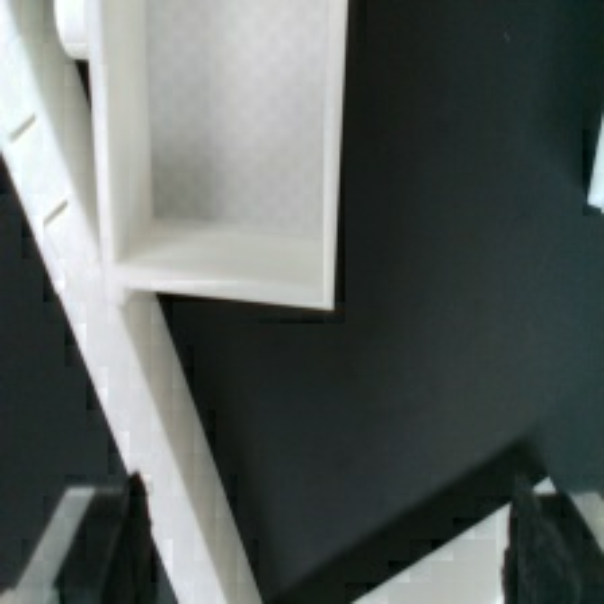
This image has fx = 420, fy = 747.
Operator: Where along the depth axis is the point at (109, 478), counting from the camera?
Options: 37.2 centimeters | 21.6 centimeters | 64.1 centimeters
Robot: 21.6 centimeters
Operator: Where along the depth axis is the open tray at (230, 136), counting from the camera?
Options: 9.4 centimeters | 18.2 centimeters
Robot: 18.2 centimeters
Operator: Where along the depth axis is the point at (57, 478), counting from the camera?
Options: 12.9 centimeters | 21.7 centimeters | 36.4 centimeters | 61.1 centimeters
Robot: 21.7 centimeters
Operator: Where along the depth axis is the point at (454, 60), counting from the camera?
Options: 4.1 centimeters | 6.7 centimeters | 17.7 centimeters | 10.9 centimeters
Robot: 17.7 centimeters
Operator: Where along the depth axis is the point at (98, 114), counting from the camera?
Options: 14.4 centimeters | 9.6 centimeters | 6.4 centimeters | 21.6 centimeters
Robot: 14.4 centimeters
